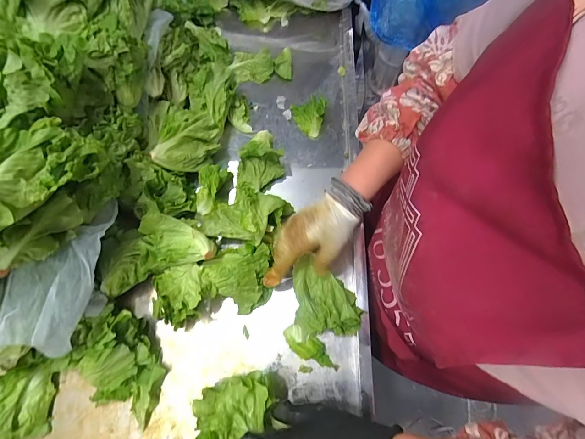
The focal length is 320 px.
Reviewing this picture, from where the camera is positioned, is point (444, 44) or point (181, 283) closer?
point (444, 44)

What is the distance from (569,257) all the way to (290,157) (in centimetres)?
44.3

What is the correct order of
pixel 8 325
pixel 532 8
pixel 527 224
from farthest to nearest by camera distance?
pixel 8 325
pixel 532 8
pixel 527 224

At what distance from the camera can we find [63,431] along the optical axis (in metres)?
0.435

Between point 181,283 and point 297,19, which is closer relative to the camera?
point 181,283

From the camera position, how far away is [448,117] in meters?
0.266

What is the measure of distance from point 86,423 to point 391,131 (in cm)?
56.4

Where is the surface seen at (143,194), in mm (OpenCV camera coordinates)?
(-221, -37, 473)

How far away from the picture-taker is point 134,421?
0.433 metres

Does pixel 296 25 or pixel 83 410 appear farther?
pixel 296 25

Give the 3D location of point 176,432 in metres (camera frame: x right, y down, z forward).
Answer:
(-0.157, 0.289, 0.433)

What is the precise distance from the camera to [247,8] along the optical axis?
0.670 metres

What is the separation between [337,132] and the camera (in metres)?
0.584

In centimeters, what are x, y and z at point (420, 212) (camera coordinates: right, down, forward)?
(10.8, -0.6, 26.7)

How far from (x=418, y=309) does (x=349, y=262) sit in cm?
25.3

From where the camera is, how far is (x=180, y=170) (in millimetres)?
515

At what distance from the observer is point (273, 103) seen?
1.983 ft

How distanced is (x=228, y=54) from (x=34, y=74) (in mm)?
354

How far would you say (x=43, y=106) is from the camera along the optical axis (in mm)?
365

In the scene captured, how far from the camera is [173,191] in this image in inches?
19.97

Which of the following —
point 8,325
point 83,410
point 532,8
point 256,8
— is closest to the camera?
point 532,8

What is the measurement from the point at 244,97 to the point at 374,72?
1.275ft

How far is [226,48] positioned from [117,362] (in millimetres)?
562
